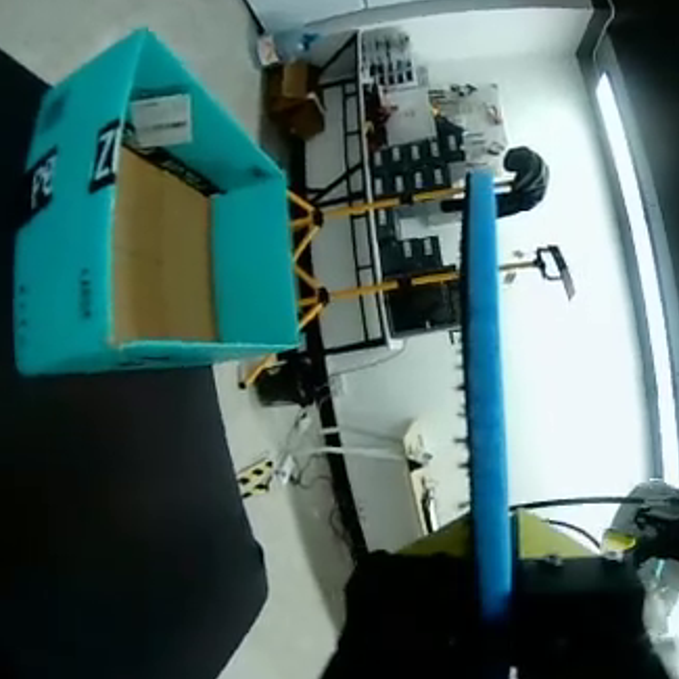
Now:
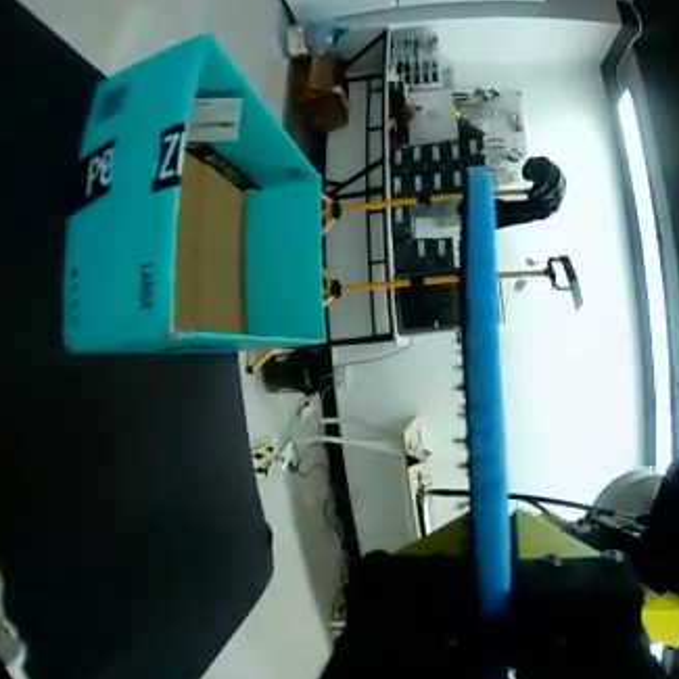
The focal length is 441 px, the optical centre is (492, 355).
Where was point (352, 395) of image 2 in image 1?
[349, 404]
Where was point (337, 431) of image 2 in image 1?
[337, 441]
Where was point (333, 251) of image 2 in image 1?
[319, 259]
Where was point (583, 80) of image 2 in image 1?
[560, 68]
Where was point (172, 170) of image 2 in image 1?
[107, 168]
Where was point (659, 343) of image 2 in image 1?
[656, 327]
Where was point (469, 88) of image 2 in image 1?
[444, 85]
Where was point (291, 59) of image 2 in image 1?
[263, 69]
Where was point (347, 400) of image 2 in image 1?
[345, 408]
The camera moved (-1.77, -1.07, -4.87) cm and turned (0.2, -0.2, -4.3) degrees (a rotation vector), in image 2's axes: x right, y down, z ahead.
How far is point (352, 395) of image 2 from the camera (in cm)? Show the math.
Same point in image 1: (349, 404)
Lens distortion: small
Without the rotation = (349, 404) rotated by (-0.2, 0.2, 4.3) degrees = (347, 395)
Disparity in x = 347 − 352 = -5 px, too small to triangulate
Estimated depth ≈ 305.6 cm
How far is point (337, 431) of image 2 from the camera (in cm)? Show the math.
Same point in image 1: (337, 441)
Lens distortion: too large to triangulate
Estimated depth ≈ 305.8 cm
